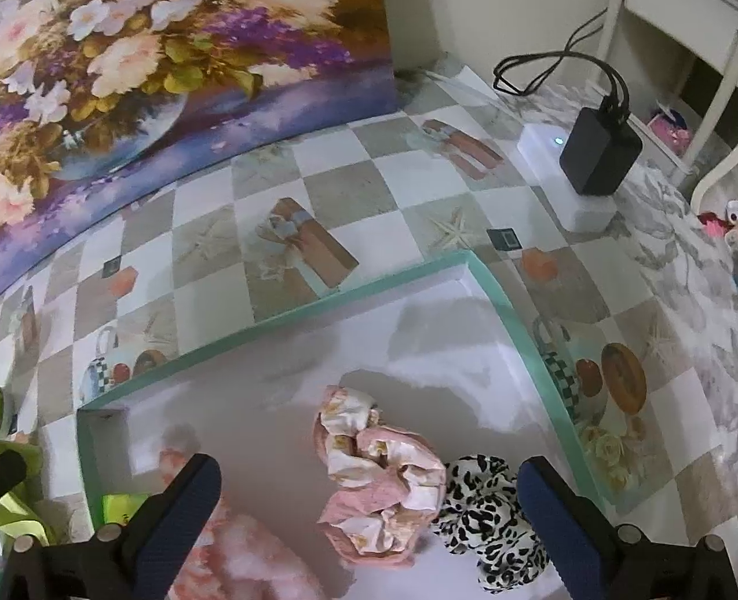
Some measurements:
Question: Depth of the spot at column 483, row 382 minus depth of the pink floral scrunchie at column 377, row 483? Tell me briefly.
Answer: Approximately 5.1 cm.

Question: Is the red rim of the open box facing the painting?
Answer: The rim of the open box is green, not red.

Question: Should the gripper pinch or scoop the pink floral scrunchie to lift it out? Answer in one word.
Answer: Pinch

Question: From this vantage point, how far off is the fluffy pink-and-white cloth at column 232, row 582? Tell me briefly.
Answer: Close to 11.9 cm.

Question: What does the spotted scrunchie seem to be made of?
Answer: Soft fabric

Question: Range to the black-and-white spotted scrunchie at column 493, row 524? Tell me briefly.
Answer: Its depth is about 13.0 cm.

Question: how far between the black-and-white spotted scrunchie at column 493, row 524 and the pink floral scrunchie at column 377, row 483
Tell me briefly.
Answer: Roughly 5.9 cm in a straight line.

